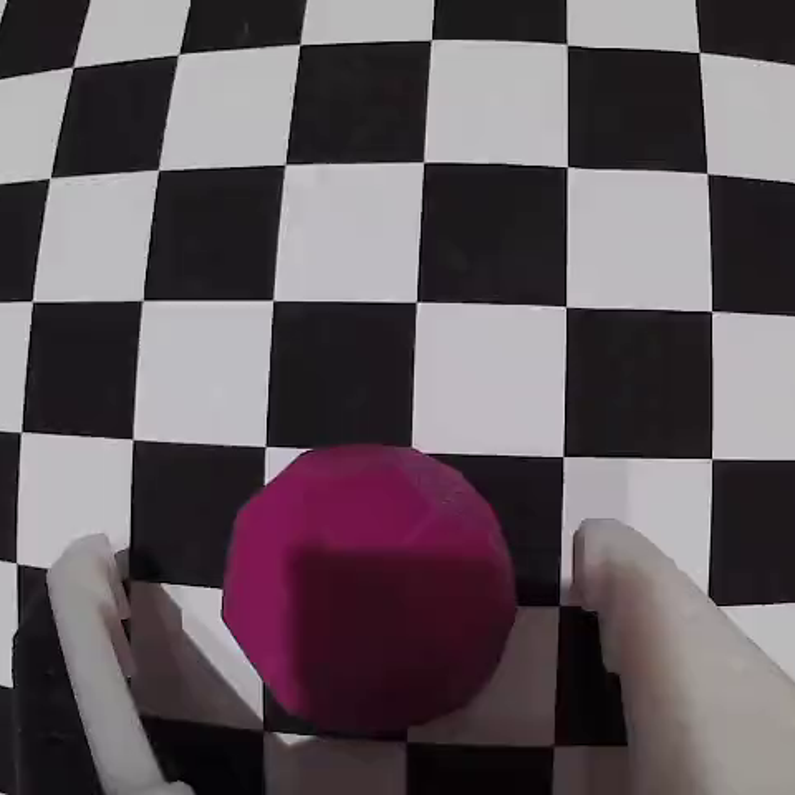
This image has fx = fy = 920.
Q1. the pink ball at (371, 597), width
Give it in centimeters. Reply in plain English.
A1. For the pink ball at (371, 597), the width is 3 centimeters.

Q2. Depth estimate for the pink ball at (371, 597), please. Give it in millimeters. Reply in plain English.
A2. The pink ball at (371, 597) is at a depth of 95 millimeters.

